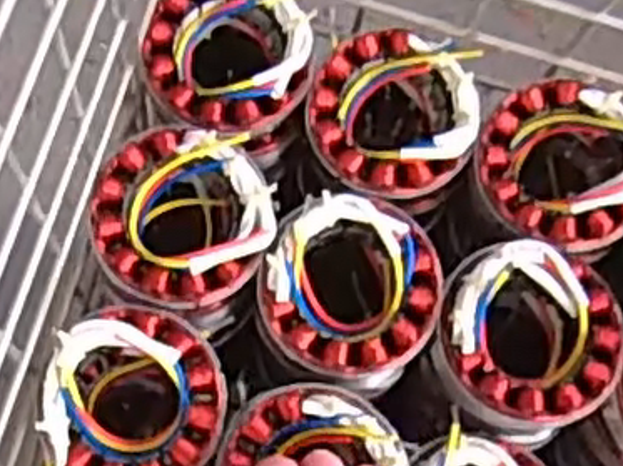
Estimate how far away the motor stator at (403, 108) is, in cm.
57.6
